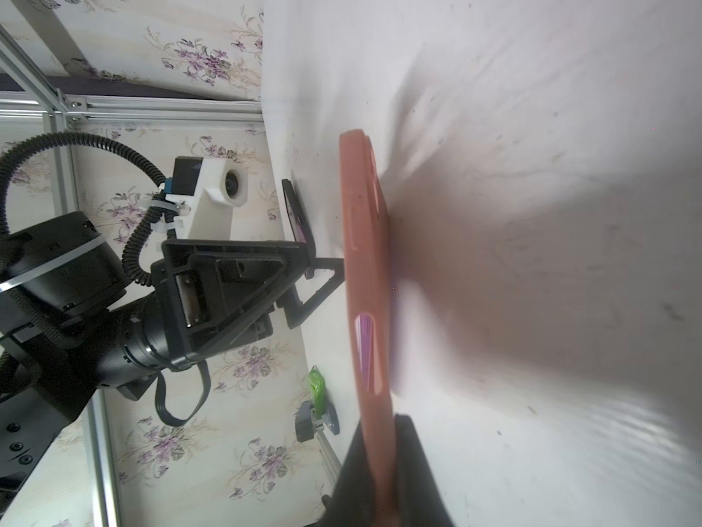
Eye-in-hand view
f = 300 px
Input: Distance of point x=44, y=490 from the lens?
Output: about 22.9 inches
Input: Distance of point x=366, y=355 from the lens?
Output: about 3.4 inches
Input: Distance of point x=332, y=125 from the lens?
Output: about 10.3 inches
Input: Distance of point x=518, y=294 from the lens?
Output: about 4.0 inches
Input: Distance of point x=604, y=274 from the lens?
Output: about 2.9 inches
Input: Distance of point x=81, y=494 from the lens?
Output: about 23.3 inches
